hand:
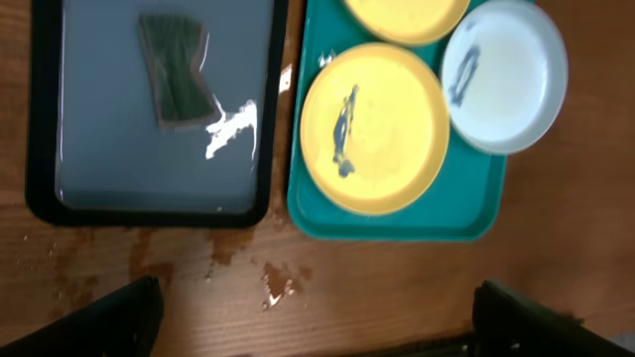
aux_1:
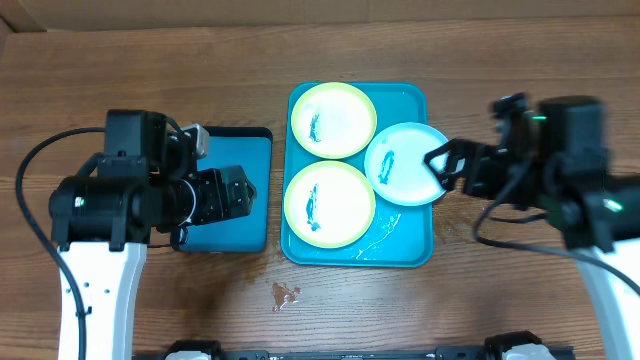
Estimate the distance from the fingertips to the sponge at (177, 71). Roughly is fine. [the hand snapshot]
Straight-line range from the fingertips to the sponge at (177, 71): 267 millimetres.
